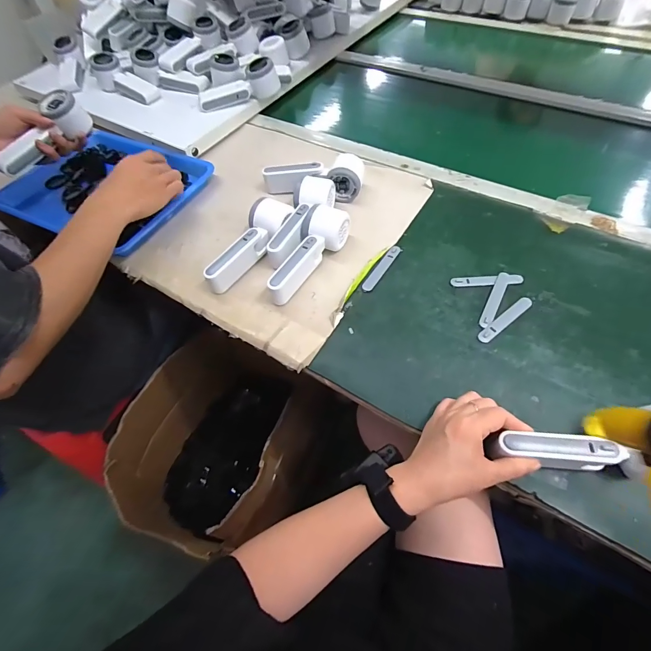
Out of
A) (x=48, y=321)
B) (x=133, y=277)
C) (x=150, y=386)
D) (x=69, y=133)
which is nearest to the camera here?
(x=48, y=321)

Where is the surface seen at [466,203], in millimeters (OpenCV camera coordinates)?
(227, -197, 561)

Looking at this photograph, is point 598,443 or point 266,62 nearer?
point 598,443

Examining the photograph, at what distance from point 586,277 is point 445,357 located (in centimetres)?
23.7

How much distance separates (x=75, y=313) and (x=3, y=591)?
0.890 m

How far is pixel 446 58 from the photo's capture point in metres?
1.135

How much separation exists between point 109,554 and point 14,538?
298 millimetres

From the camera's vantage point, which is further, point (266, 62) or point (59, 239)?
point (266, 62)

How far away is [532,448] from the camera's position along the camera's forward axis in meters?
0.323

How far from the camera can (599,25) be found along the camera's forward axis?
36.72 inches

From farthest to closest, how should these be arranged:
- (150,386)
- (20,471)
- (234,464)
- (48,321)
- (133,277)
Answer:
(20,471)
(234,464)
(150,386)
(133,277)
(48,321)

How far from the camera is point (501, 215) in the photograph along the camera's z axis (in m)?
0.544

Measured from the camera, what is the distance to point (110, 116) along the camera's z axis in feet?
2.416

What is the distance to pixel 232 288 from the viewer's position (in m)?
0.509

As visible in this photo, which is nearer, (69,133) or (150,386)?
(69,133)

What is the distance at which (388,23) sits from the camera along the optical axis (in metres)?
1.046

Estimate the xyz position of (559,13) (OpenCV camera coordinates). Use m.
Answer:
(0.623, -0.829, 0.926)

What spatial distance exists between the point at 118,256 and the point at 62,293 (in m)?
0.163

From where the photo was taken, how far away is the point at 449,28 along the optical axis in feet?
3.513

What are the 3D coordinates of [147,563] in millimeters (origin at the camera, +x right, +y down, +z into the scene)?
(-451, 604, 883)

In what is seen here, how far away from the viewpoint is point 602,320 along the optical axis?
0.438 metres

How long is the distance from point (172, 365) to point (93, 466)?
25.8 centimetres

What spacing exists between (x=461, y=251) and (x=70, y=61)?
1.024m
